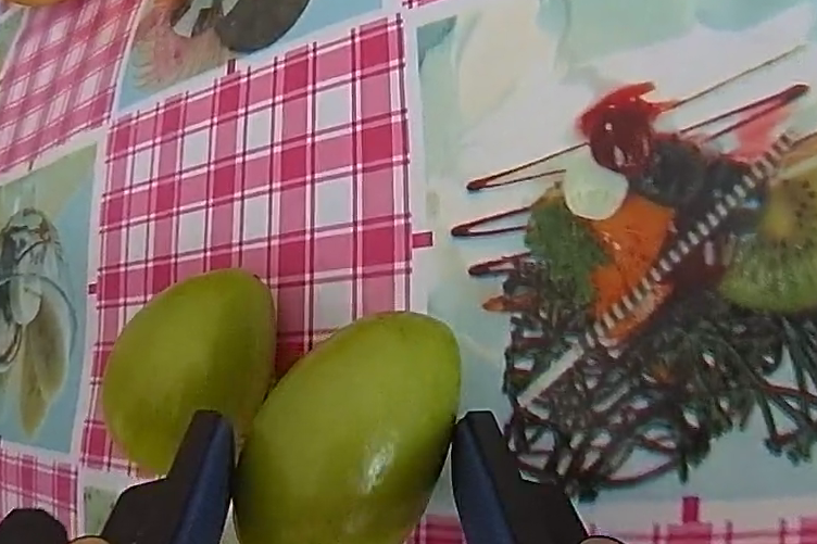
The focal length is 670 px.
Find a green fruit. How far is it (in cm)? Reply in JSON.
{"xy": [350, 439], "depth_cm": 10.6}
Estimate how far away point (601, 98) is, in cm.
13.4
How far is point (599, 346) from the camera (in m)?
0.124
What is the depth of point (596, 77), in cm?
13.5
